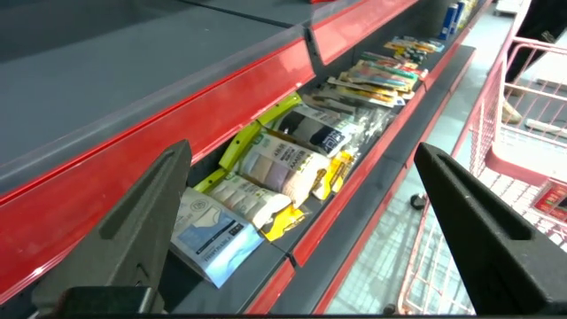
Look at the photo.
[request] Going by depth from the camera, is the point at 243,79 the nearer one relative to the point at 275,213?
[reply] Yes
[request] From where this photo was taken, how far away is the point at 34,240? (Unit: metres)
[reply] 0.149 m
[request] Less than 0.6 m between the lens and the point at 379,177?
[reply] No
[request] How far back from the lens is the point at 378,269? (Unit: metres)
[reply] 1.117 m
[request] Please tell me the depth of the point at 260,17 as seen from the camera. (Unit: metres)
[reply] 0.296 m
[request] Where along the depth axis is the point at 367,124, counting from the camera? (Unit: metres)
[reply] 0.832 m
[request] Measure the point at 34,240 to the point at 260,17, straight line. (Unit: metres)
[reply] 0.261 m
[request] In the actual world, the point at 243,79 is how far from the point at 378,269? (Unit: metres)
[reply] 1.083 m
